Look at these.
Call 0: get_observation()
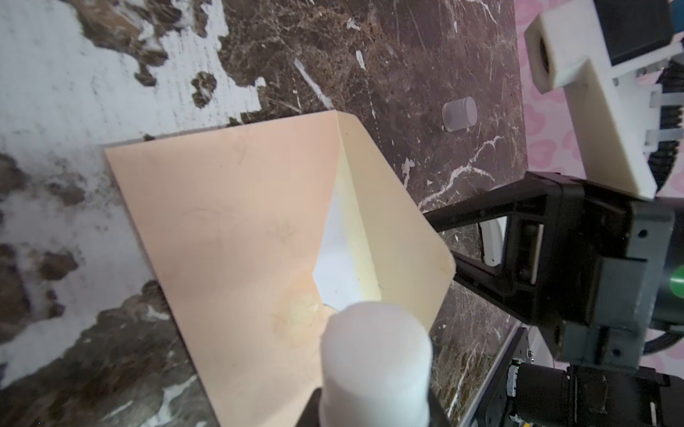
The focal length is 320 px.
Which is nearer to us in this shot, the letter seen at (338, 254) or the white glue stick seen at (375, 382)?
white glue stick

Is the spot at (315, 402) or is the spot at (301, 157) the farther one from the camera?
spot at (301, 157)

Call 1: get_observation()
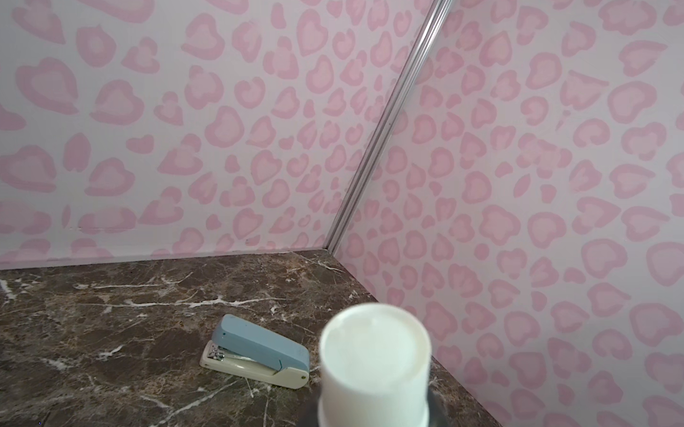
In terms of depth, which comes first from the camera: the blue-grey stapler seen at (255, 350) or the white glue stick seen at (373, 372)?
white glue stick

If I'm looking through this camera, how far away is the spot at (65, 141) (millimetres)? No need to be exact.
478

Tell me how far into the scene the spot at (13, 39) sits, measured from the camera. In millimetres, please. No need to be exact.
405

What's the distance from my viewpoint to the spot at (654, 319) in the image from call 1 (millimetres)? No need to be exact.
514

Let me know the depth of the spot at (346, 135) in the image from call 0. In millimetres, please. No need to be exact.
191

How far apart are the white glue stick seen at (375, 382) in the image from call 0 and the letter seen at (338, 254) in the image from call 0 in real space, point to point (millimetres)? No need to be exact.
122

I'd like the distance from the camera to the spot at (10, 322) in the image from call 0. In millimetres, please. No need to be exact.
93

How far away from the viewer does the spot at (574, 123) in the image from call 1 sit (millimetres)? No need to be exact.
609

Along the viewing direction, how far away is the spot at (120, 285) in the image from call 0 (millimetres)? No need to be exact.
110

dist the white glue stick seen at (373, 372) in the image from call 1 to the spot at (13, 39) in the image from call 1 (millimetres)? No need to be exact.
554

